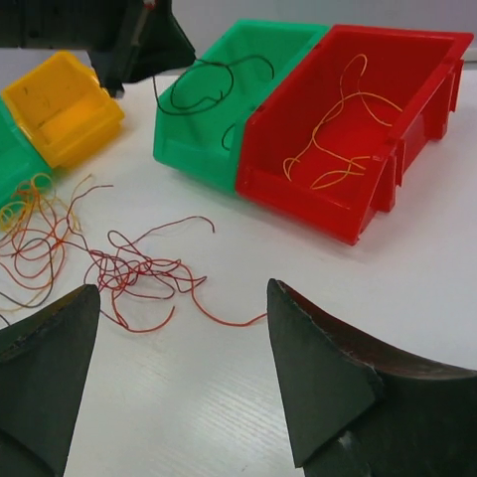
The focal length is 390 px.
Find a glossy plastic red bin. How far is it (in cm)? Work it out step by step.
Pixel: (413, 70)
Opposite edges: (285, 212), (415, 31)
Apparent size = sqrt((415 - 285)**2 + (212 - 31)**2) = 223 px
Physical size ~ 18.3 cm
Depth = focal length * physical size / apparent size = 390 * 18.3 / 223 = 32.0 cm
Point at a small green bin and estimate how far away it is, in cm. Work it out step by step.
Pixel: (199, 133)
Opposite edges: (182, 170), (268, 21)
Apparent size = sqrt((268 - 182)**2 + (170 - 21)**2) = 172 px
Physical size ~ 18.5 cm
Depth = focal length * physical size / apparent size = 390 * 18.5 / 172 = 41.9 cm
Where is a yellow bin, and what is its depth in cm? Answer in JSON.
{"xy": [67, 114], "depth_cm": 63.0}
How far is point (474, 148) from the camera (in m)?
0.33
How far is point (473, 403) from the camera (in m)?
0.04
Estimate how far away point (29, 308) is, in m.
0.41
